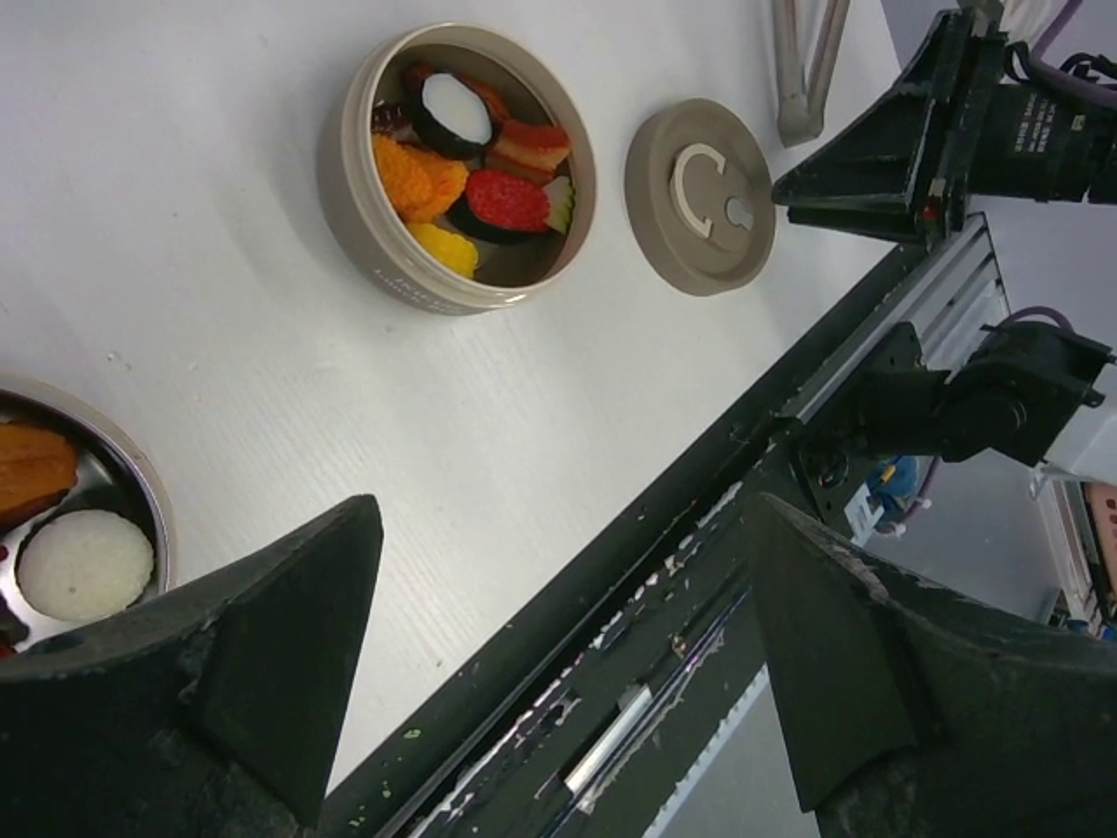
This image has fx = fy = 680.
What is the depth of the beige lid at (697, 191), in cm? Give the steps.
Actual span ≈ 11.1 cm
Edges: (670, 108), (730, 288)
Span in pixels = √((730 - 670)² + (288 - 108)²) = 190 px
Depth = focal length · actual span / span in pixels = 680 · 11.1 / 190 = 39.7 cm
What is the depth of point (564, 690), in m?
0.354
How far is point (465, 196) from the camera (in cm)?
30.2
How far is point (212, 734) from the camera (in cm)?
7.8
